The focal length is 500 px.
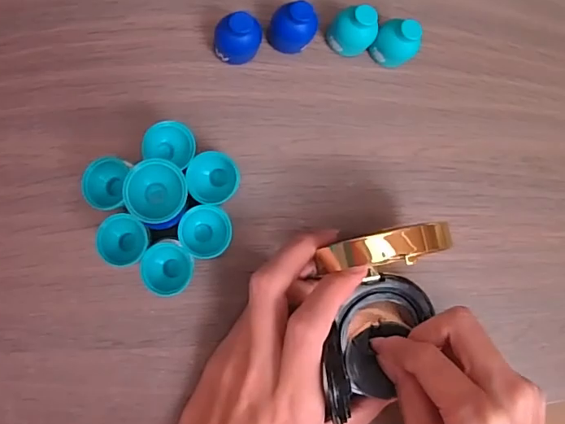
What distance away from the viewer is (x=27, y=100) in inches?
10.55

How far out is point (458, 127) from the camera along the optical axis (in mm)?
308

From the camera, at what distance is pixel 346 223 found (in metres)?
0.29

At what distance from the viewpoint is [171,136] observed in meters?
0.24

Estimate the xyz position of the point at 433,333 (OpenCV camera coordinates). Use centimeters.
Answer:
(8.1, 6.3, 25.2)

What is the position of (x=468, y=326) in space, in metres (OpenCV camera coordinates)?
(0.096, 0.057, 0.240)

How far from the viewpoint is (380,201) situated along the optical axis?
299mm

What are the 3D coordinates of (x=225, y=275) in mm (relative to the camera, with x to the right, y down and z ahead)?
(-33, 36, 283)

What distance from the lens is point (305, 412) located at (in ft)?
0.73

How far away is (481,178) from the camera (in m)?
0.31

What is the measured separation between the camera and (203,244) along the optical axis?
24.9 cm

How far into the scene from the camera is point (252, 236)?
0.935 ft
